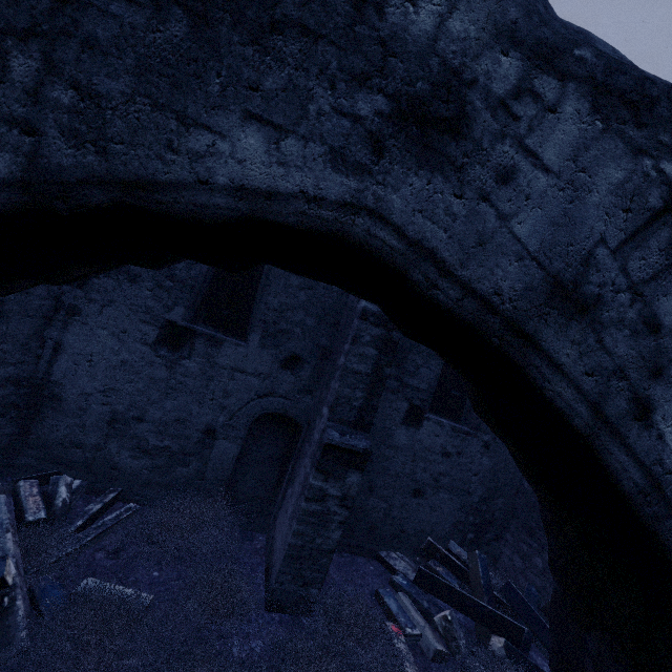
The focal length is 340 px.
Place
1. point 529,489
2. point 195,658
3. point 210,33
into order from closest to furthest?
point 210,33 → point 195,658 → point 529,489

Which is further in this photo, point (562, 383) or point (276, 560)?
point (276, 560)

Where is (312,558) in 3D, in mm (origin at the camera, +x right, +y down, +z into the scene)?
(-289, 2721, 4117)

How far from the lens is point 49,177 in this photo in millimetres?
1107

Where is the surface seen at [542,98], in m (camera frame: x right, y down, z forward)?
(0.78, -0.90, 1.27)

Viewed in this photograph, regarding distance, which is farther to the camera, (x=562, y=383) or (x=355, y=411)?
(x=355, y=411)

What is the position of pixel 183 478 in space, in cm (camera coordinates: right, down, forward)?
(-236, 219, 518)

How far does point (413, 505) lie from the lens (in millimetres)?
5965

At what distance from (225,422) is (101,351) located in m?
2.06

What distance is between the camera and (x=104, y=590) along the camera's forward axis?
10.4ft

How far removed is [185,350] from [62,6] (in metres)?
4.47

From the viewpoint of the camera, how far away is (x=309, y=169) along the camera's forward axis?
1178 mm

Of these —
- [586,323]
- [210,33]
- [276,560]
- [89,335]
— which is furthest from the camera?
[89,335]

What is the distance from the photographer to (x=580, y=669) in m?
1.95

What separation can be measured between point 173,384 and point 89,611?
2.79m

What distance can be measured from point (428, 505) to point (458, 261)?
234 inches

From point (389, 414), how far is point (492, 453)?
7.25ft

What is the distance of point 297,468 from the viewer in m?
4.93

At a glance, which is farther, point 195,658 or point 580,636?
point 195,658

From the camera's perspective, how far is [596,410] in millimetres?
1318

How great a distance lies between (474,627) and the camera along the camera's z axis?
5051mm

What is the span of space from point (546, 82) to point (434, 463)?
583 cm

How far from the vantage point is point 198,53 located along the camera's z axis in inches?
44.6
